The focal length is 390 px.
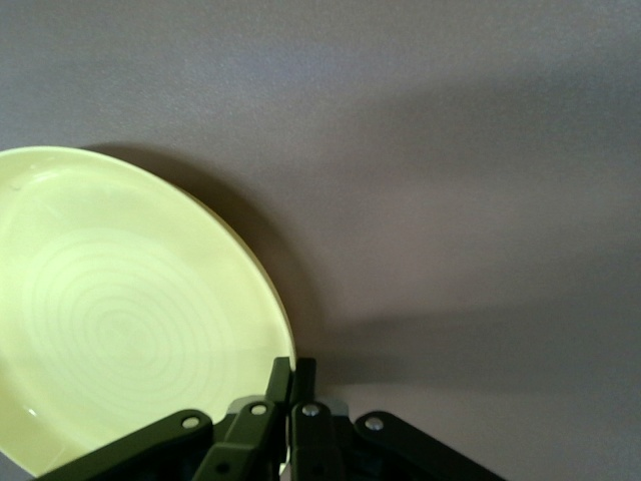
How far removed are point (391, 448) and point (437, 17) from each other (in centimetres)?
12.6

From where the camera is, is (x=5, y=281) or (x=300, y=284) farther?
(x=5, y=281)

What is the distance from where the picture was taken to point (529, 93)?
4.79 inches

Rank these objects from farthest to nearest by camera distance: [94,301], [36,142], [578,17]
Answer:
[94,301] > [36,142] > [578,17]

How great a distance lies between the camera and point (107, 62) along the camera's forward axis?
5.60 inches

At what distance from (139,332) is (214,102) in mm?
111

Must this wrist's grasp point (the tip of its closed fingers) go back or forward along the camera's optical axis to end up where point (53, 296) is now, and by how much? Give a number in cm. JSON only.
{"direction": "forward", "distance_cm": 2.0}

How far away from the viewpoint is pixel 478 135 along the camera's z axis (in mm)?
128

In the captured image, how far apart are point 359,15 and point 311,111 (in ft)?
0.109

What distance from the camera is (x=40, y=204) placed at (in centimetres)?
16.4

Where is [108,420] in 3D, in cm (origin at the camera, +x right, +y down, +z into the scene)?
(-11.5, 9.5, 20.5)

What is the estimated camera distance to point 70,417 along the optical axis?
0.692 ft

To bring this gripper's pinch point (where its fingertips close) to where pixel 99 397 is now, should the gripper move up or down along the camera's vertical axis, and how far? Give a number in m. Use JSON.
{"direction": "down", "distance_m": 0.022}

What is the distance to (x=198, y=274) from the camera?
0.162m

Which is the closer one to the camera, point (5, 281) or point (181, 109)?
point (181, 109)

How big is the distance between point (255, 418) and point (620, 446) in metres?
0.150

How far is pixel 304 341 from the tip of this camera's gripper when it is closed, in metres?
0.018

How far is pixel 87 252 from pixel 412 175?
0.142 m

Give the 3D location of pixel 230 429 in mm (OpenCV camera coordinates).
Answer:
(-26, 53, 109)

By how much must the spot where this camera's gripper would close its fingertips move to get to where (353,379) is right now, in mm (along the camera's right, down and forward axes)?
(24, 0, 5)

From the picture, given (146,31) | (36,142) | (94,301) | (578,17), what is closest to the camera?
(578,17)

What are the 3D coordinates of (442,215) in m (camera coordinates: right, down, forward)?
(0.043, -0.009, 0.139)

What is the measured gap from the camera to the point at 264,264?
0.158 metres

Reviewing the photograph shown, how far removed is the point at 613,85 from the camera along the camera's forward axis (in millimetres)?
117

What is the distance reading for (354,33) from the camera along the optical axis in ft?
0.409

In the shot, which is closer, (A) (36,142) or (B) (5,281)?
(A) (36,142)

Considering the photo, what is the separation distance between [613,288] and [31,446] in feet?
0.930
